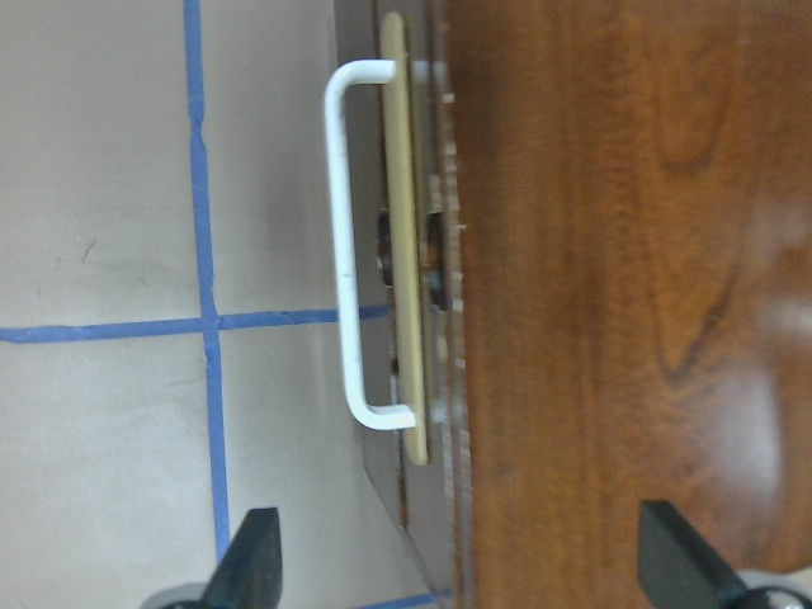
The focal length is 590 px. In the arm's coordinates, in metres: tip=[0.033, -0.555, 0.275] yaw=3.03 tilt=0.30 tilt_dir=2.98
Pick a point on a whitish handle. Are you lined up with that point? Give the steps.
Whitish handle: pixel (368, 70)
Where the gripper would land: (357, 396)
Gap right in the image ≈ 0.008 m
Gap up in the image ≈ 0.149 m
Image right, in the arm's axes = (cos(yaw), sin(yaw)) = (cos(3.03), sin(3.03)) = (-0.994, 0.111)
Image up, in the arm's axes = (-sin(yaw), cos(yaw)) = (-0.111, -0.994)
Move = gap right · image right + gap up · image up = 0.008 · (-0.994, 0.111) + 0.149 · (-0.111, -0.994) = (-0.024, -0.147) m
New position = tip + move = (0.033, -0.555) + (-0.024, -0.147) = (0.009, -0.702) m
Length of the move = √((-0.024)² + (-0.147)²) = 0.149 m
Lined up (within 0.02 m)? 0.149 ≥ 0.02, so no
